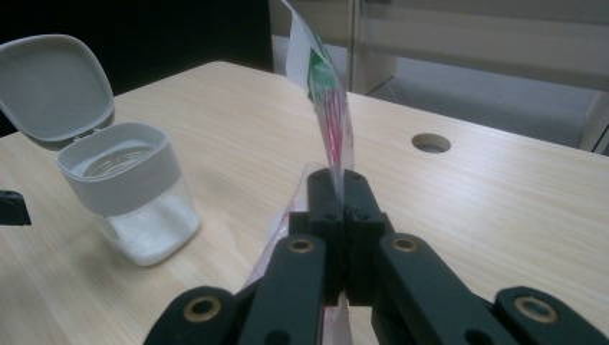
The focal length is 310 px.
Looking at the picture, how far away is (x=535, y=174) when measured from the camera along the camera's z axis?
0.372 metres

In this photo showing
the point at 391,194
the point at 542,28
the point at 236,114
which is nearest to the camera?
the point at 391,194

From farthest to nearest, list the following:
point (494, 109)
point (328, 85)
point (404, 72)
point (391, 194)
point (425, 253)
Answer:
point (404, 72)
point (494, 109)
point (391, 194)
point (328, 85)
point (425, 253)

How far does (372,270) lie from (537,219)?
325mm

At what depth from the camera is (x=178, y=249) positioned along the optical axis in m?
0.296

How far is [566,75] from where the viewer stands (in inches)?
49.89

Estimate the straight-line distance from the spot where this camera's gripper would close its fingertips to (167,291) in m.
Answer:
0.214

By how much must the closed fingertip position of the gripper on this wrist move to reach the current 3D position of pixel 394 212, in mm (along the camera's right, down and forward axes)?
(86, 35, 215)

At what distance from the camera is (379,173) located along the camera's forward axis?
0.381 meters

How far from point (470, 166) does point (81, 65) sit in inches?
16.43

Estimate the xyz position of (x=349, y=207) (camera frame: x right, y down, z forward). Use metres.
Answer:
(0.012, 0.010, 0.085)

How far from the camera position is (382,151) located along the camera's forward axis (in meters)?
0.419

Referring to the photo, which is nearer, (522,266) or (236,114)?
(522,266)

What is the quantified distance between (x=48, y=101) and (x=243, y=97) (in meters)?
0.351

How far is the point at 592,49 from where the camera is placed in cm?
118.7

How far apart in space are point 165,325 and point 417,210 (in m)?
0.313

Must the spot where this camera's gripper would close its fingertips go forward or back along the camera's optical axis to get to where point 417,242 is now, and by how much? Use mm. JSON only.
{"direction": "back", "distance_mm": 41}

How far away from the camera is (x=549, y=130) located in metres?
1.683

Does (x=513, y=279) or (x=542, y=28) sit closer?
(x=513, y=279)

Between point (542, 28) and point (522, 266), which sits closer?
point (522, 266)

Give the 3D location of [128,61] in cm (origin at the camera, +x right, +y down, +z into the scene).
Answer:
(-49.9, -31.6, 88.1)

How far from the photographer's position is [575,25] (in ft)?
3.882

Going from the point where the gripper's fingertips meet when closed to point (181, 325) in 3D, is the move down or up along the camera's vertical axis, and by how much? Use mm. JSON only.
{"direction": "down", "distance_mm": 19}

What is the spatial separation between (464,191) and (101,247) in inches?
15.08

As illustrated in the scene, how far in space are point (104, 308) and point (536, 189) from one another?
445 mm

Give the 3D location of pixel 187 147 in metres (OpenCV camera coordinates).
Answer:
(-0.164, -0.035, 0.438)

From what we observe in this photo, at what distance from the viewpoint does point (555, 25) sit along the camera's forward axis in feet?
3.997
